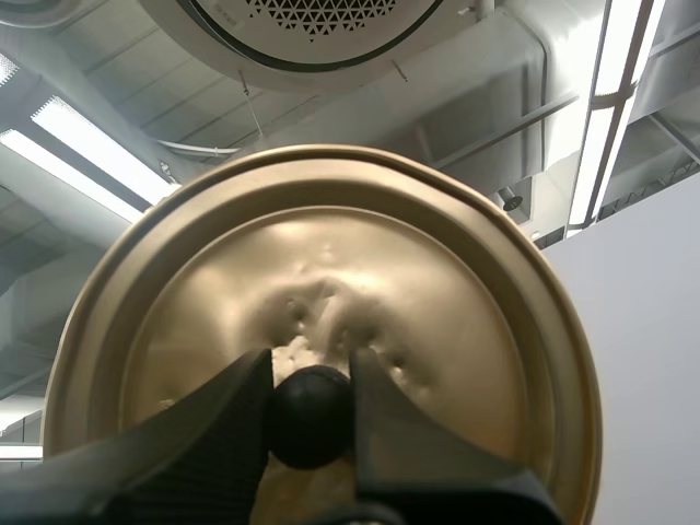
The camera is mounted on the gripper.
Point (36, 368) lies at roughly 2.15 metres from the camera.
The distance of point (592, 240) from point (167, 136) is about 1.50 metres.
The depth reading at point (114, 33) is 1.27 metres.
